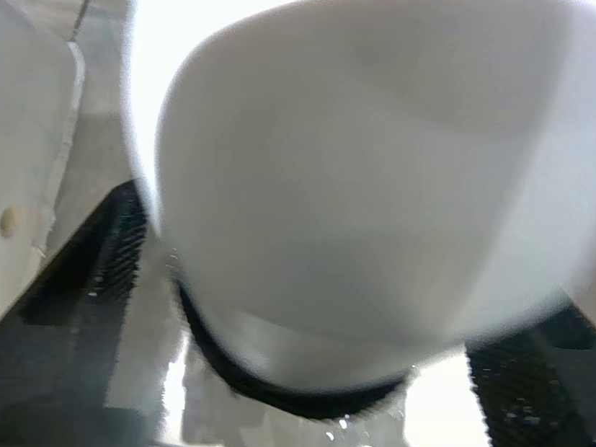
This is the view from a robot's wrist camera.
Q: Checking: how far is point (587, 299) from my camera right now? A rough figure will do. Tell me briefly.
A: The distance from the camera to point (587, 299) is 28 cm.
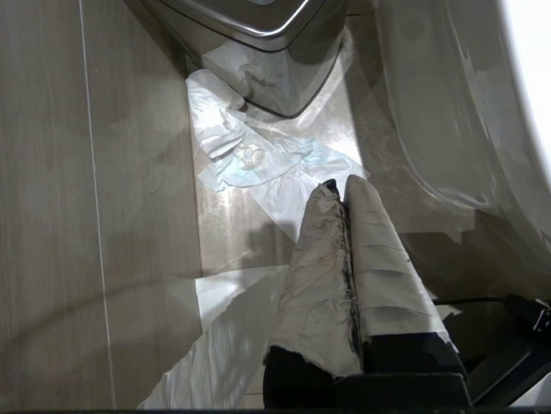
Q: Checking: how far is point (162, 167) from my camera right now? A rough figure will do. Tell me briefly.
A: The distance from the camera to point (162, 167) is 51 cm.
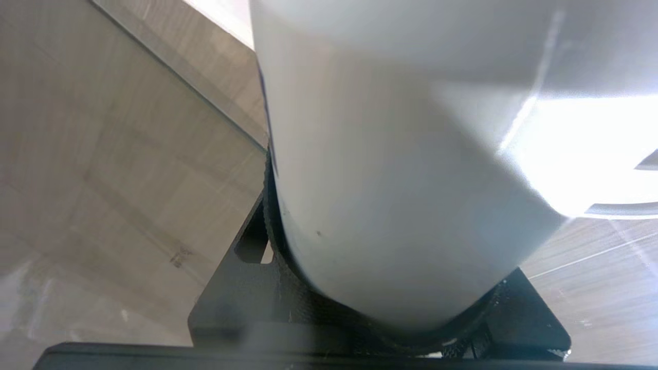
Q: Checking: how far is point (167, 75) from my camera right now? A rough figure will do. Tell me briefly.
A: The distance from the camera to point (167, 75) is 51 cm.
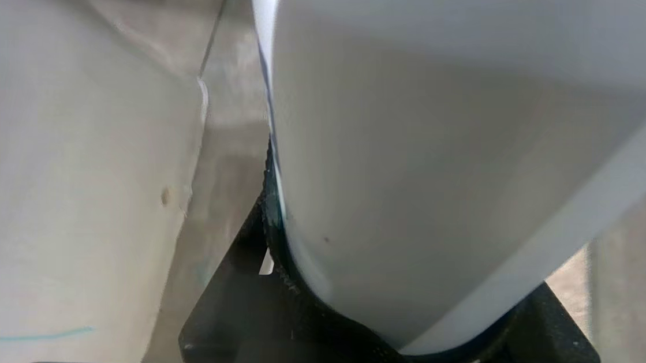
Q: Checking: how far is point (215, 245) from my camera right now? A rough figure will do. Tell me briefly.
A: The distance from the camera to point (215, 245) is 36 cm.
